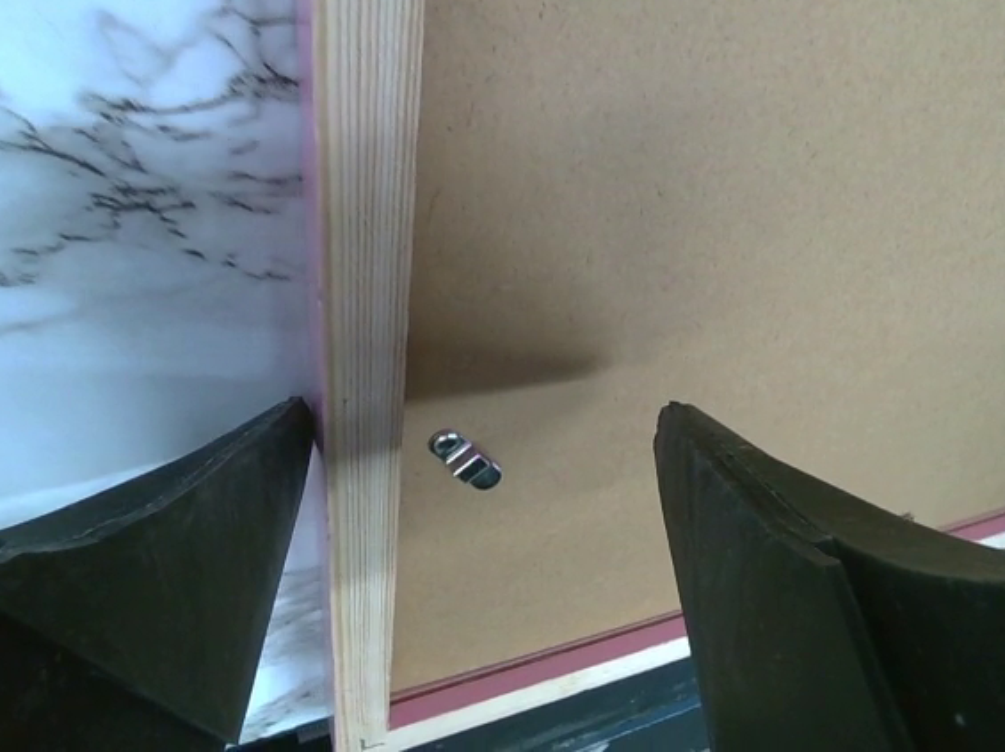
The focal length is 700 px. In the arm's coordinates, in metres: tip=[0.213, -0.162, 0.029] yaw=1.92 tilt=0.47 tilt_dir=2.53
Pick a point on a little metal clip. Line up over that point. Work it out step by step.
Little metal clip: pixel (466, 463)
Where the gripper would land: (462, 377)
Offset right in the image ~ 0.000 m
Offset up in the image ~ -0.028 m
Image right, in the arm's axes = (cos(yaw), sin(yaw)) = (cos(1.92), sin(1.92)) = (-0.342, 0.940)
Image up, in the arm's axes = (-sin(yaw), cos(yaw)) = (-0.940, -0.342)
Move = offset right * image right + offset up * image up = 0.000 * (-0.342, 0.940) + (-0.028) * (-0.940, -0.342) = (0.026, 0.010) m
Target = tip + move = (0.213, -0.162) + (0.026, 0.010) = (0.239, -0.152) m
Length of the move = sqrt(0.026**2 + 0.010**2) = 0.028 m
Lined up before moving (within 0.02 m)? 0.028 >= 0.02, so no
